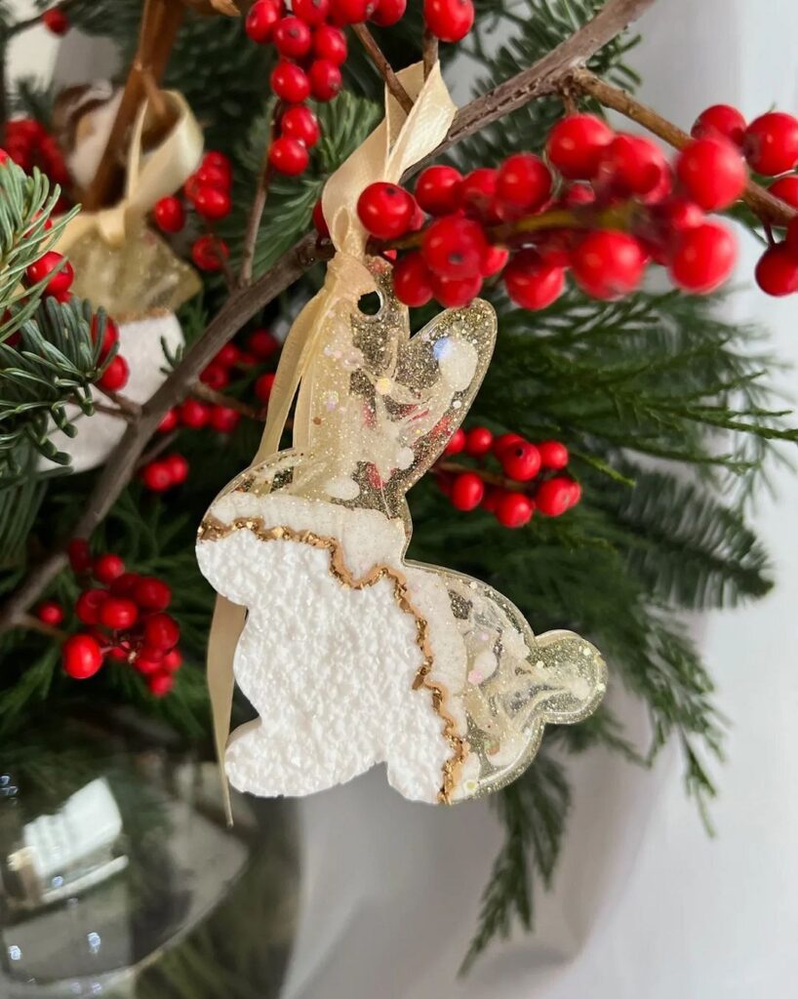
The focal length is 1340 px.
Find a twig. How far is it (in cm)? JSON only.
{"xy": [259, 203], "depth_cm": 24.8}
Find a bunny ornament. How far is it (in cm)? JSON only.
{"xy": [351, 572], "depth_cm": 24.6}
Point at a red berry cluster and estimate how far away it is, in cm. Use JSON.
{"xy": [561, 219], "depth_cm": 18.3}
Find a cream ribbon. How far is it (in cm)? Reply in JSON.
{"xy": [309, 321], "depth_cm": 23.3}
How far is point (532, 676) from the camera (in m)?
0.257
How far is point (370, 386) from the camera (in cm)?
23.7
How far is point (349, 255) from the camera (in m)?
0.219
